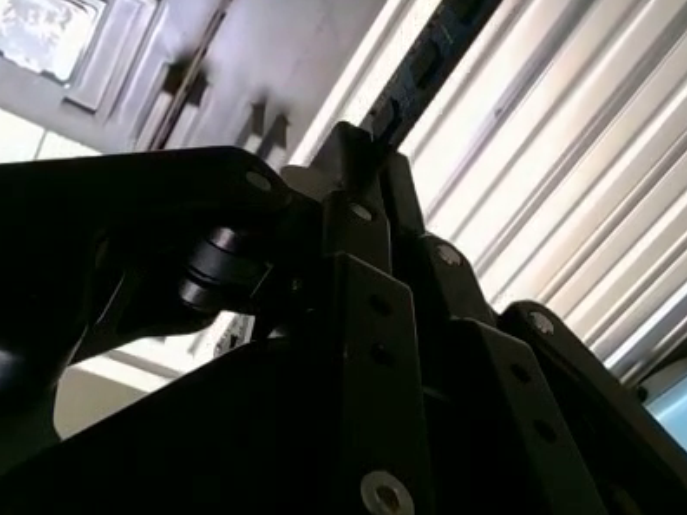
Prompt: When you look at this picture and think about how far things are from the camera, which would you say is nearer, the spot at pixel [287, 149] or the grey holder at [127, 39]?
Response: The grey holder at [127, 39]

Prompt: depth of the ram at [450, 39]
Give it in cm. Roughly is fine.
Response: 13 cm

Prompt: Using depth, how far is the ram at [450, 39] from the grey holder at [127, 39], in cm? Roughly is fine.
Response: 15 cm

